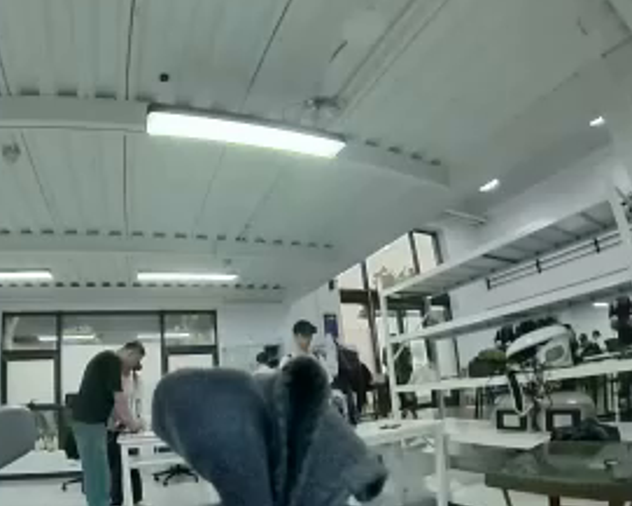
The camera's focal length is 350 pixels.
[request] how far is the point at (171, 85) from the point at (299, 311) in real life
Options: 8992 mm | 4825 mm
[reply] 4825 mm
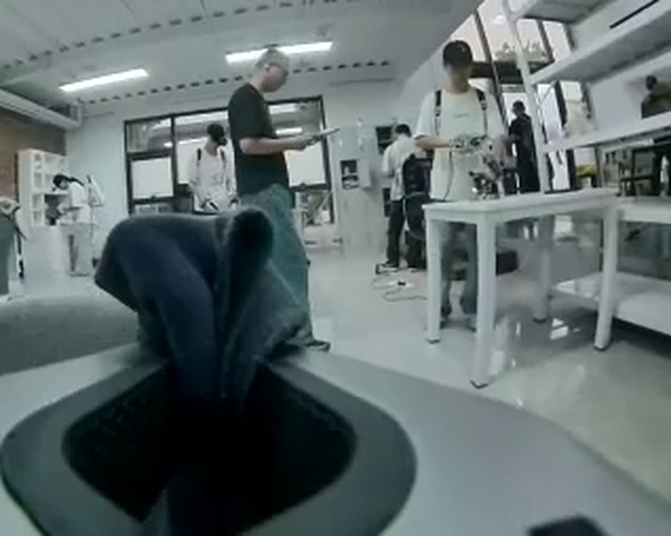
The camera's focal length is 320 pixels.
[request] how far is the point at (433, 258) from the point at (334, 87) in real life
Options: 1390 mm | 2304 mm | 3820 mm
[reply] 3820 mm
